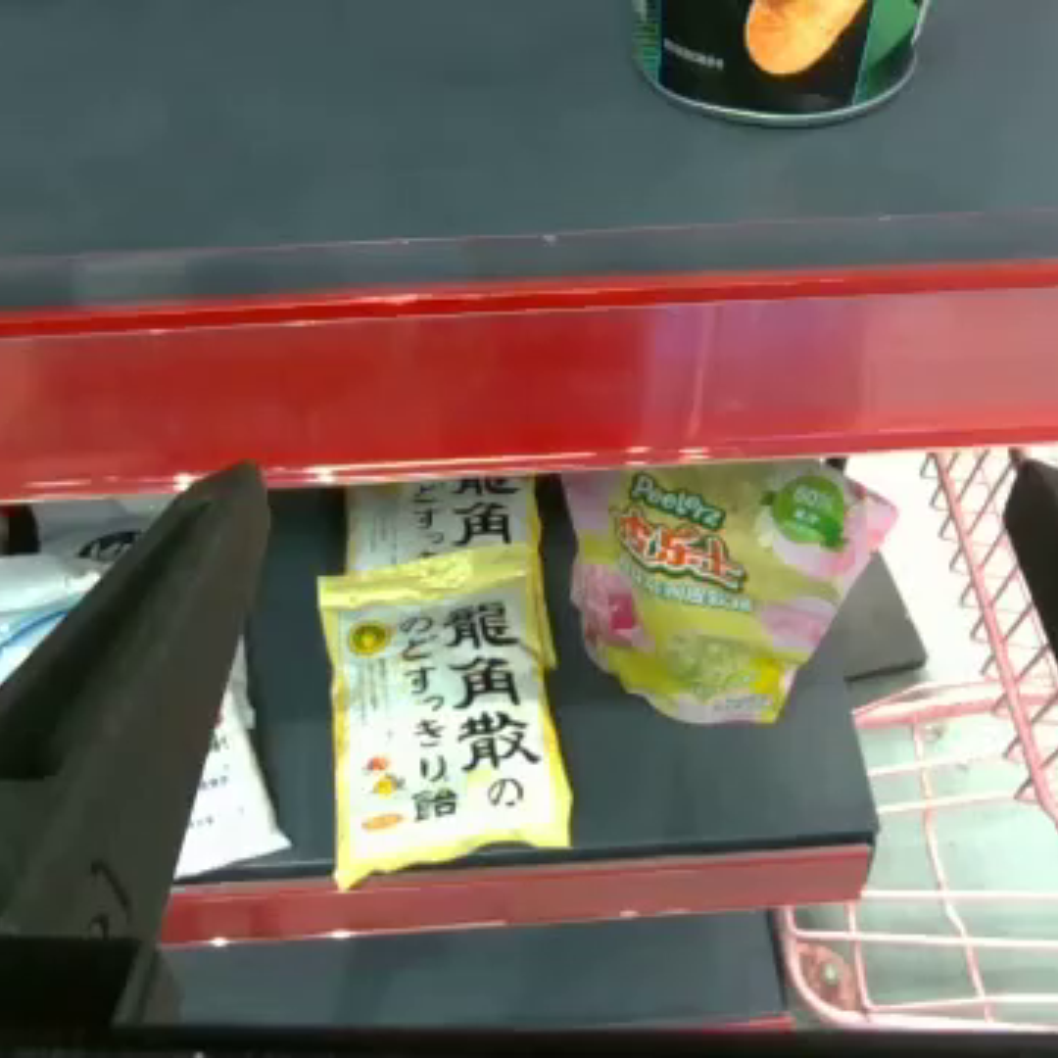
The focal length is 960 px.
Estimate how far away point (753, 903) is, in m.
0.542
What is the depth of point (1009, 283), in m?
0.183
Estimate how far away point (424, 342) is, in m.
0.182
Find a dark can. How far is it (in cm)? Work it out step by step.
Pixel: (759, 60)
Opposite edges: (639, 63), (912, 63)
Span in the image = 912 - 639 = 273 px
Actual span ≈ 5.7 cm
Depth = focal length × actual span / span in the image = 960 × 5.7 / 273 = 20.0 cm
